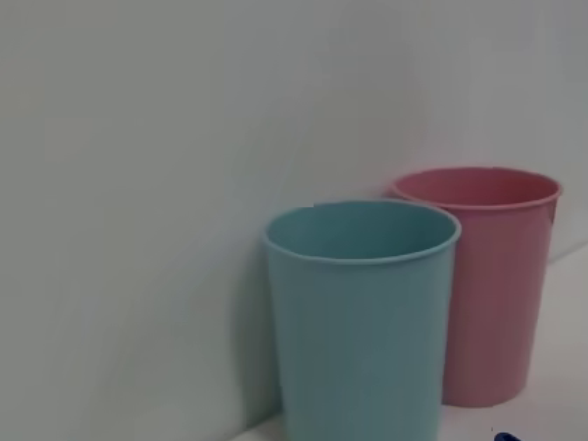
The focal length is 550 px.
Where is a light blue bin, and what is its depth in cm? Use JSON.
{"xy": [361, 314], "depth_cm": 41.4}
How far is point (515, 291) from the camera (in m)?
0.531
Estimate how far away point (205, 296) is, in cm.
50.5
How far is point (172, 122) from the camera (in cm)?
43.5
